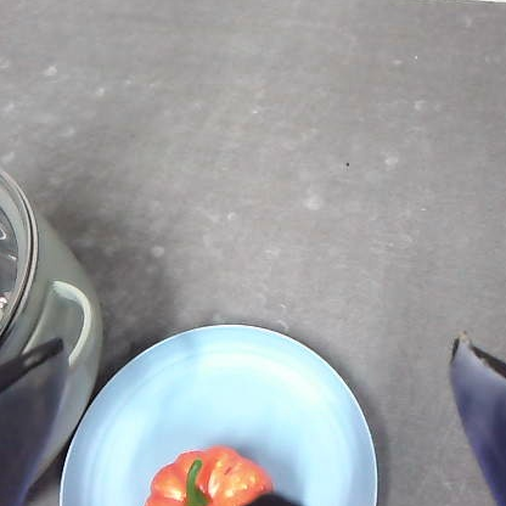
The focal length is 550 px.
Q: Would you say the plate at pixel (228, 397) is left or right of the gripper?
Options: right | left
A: left
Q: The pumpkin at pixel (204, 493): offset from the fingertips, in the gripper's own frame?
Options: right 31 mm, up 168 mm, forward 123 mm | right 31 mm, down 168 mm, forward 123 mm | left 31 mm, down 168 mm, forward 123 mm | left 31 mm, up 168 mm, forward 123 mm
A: left 31 mm, down 168 mm, forward 123 mm
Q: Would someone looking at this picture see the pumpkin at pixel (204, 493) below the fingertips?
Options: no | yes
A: yes
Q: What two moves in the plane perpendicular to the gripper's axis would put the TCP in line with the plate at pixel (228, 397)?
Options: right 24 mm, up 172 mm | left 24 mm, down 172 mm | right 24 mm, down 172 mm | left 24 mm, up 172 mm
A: left 24 mm, down 172 mm
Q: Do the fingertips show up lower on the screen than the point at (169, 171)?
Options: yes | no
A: yes
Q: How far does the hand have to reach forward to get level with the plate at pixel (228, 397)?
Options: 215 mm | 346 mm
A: 215 mm
